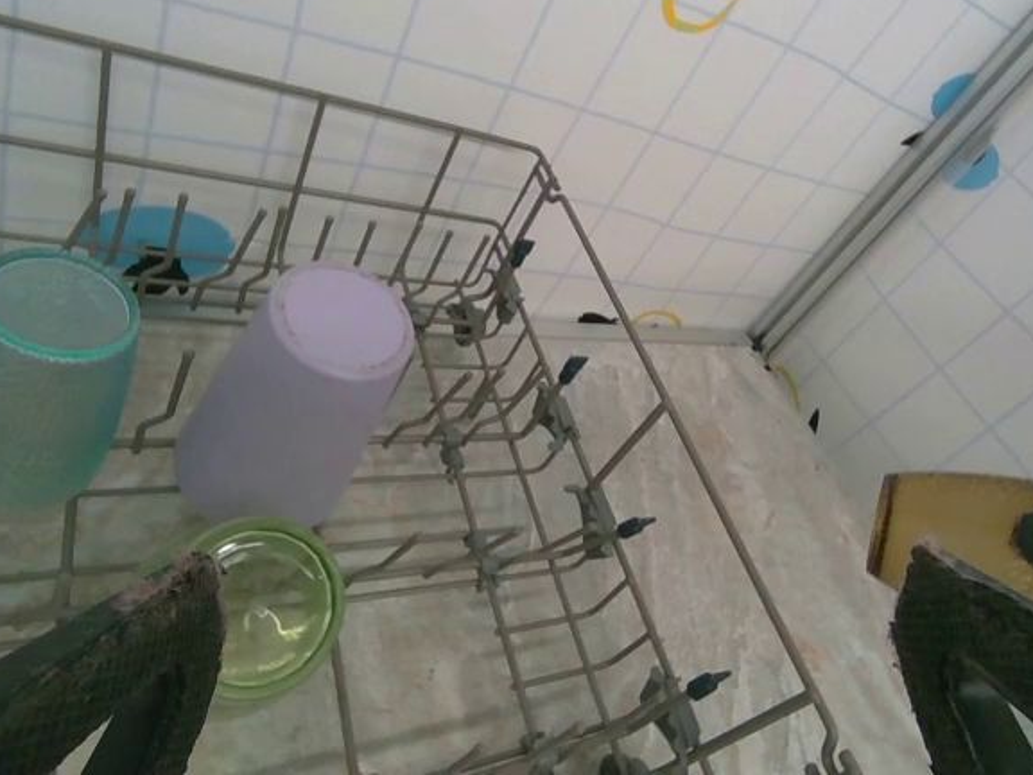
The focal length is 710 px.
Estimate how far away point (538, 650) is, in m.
0.415
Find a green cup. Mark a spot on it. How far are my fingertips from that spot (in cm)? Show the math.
Where the fingertips would meet: pixel (561, 590), depth: about 9.6 cm
Green cup: pixel (268, 607), depth: about 25.0 cm
Ahead = object depth - fingertip depth = 25.0 - 9.6 = 15.4 cm
Right of the fingertips: about -10.3 cm
Down from the fingertips: about 6.0 cm
Distance = sqrt(ahead^2 + right^2 + down^2) = sqrt(15.4^2 + (-10.3)^2 + 6.0^2) = 19.5 cm
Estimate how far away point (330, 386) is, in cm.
27.1
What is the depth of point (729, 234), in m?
0.684
